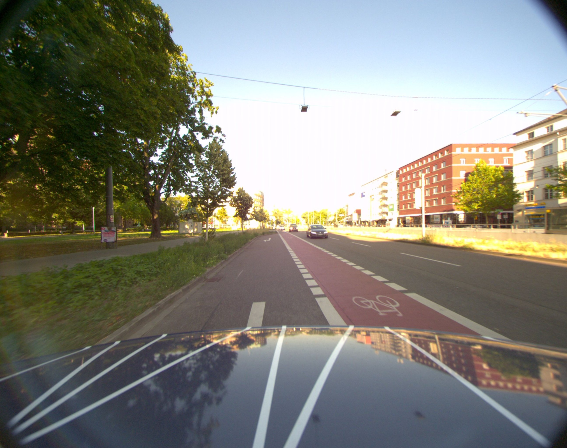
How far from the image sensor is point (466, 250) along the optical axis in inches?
365

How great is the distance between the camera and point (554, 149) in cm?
3038

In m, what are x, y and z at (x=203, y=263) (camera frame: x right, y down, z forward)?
(-3.13, 1.42, 7.69)

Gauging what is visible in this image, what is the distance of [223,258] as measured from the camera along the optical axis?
8.84m

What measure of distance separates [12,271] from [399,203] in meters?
79.8

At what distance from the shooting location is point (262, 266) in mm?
8194

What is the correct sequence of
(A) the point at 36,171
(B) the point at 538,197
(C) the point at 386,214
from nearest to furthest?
(A) the point at 36,171
(B) the point at 538,197
(C) the point at 386,214

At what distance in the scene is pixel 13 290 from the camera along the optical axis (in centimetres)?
389

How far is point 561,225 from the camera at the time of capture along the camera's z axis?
9570 mm

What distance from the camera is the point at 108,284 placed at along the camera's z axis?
15.5 ft

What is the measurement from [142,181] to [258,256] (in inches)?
586

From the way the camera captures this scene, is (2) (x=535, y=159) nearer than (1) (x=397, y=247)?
No

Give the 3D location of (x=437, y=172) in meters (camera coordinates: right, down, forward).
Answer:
(40.27, -14.14, 52.46)

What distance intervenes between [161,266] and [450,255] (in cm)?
1192

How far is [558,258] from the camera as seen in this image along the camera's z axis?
657 centimetres

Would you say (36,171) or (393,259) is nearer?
(393,259)

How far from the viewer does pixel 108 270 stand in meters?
5.85

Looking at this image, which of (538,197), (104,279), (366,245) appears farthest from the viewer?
(538,197)

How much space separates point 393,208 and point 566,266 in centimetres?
7343

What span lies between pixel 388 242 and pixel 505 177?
35308 mm

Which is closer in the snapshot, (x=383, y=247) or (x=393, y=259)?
(x=393, y=259)

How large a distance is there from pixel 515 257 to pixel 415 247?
15.1 feet

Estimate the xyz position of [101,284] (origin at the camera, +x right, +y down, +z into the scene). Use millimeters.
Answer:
(-4248, 1348, 4614)
